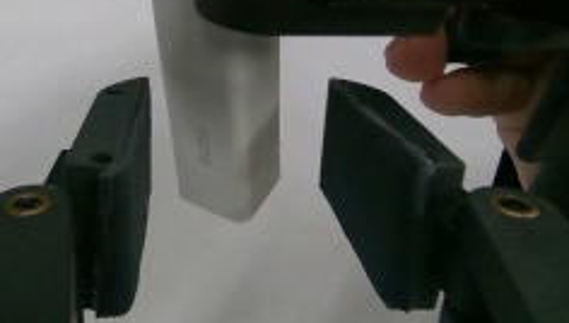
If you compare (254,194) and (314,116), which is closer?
(254,194)

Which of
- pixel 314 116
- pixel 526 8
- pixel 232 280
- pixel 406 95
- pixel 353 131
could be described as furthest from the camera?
pixel 406 95

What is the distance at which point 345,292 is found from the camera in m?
0.25

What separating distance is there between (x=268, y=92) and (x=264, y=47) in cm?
1.2

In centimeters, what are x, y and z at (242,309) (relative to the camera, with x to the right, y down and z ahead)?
(-1.8, 6.0, 21.9)

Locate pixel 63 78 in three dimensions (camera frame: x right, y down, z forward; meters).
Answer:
(-0.105, -0.039, 0.235)

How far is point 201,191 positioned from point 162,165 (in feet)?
0.44

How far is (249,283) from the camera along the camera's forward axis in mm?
228

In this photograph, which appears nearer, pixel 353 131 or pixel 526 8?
pixel 526 8

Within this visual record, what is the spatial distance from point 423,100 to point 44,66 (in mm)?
176

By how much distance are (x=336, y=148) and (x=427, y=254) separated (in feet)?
0.09

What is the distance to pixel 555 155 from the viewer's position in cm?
10.4

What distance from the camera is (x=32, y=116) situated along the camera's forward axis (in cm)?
21.4

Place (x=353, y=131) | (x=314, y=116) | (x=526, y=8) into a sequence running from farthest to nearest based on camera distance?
(x=314, y=116)
(x=353, y=131)
(x=526, y=8)

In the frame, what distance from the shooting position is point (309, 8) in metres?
0.07

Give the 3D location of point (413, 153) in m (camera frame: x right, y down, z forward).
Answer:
(0.018, -0.001, 0.079)

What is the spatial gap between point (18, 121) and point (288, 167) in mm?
137

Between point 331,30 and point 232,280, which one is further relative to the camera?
point 232,280

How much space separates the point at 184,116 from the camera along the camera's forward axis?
102 millimetres

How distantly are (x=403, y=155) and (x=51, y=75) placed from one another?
0.20 metres

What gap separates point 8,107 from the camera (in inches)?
8.28

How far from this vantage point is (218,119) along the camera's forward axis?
9.8 cm

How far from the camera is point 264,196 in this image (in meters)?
0.11
